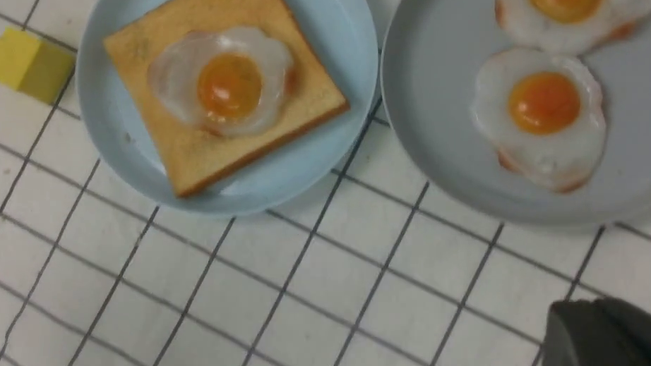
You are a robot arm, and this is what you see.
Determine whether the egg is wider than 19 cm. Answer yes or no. No
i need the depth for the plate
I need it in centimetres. Roughly 40.8 cm
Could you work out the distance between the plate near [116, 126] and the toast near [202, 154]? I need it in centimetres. Roughly 7.0 cm
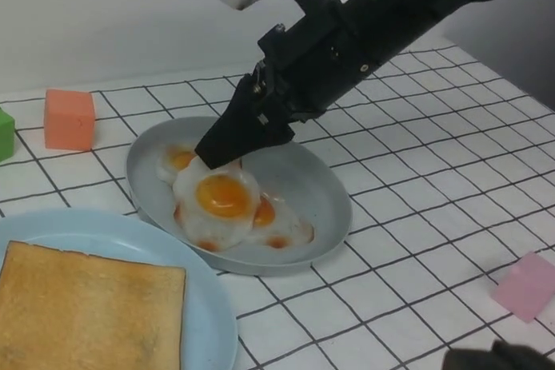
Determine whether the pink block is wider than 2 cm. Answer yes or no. Yes
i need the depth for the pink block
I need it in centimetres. Roughly 55.5 cm
